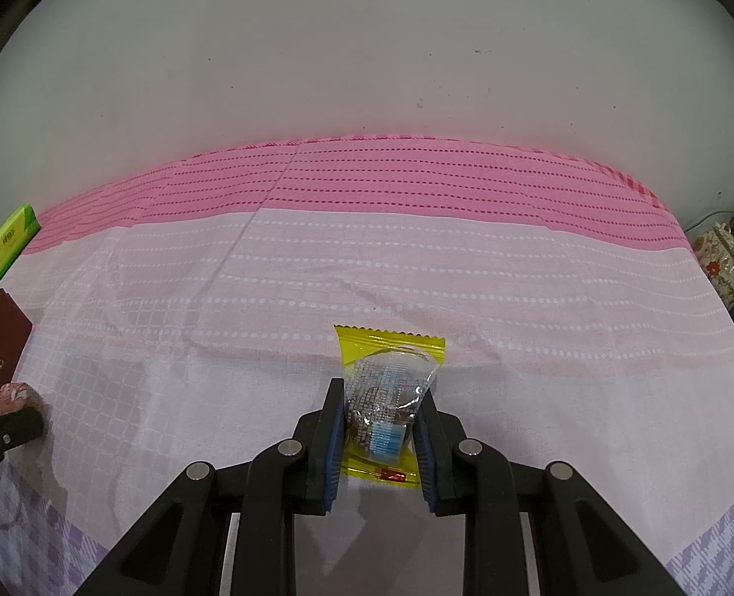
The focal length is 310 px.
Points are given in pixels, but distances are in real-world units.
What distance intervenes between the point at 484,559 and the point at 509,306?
0.14m

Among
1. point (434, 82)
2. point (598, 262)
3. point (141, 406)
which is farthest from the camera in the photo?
point (434, 82)

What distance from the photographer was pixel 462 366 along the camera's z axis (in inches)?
5.34

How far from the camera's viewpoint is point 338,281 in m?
0.17

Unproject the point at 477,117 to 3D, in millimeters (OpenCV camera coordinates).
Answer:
(124, -209, 292)

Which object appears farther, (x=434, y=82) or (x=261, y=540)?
(x=434, y=82)

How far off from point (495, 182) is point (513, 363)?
195 mm

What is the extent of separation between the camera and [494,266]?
184mm

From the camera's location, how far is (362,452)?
3.78 inches

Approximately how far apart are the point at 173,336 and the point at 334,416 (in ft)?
0.38

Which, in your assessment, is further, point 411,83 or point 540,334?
point 411,83

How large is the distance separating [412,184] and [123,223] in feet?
0.97

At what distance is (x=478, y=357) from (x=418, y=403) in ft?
0.18

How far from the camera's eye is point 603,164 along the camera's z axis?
29.9 cm

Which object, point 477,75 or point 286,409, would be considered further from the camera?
point 477,75

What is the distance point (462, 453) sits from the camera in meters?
0.07

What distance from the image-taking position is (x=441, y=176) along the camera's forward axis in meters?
0.26

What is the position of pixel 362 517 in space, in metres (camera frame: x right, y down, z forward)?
(-0.002, 0.081, 0.093)

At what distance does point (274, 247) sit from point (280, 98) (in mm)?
216

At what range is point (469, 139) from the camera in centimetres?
31.0

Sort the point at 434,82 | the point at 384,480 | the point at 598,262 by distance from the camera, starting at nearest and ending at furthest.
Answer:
1. the point at 384,480
2. the point at 598,262
3. the point at 434,82

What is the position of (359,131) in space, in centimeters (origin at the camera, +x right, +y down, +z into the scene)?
(-0.9, -19.0, 31.5)

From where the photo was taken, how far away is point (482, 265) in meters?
0.18
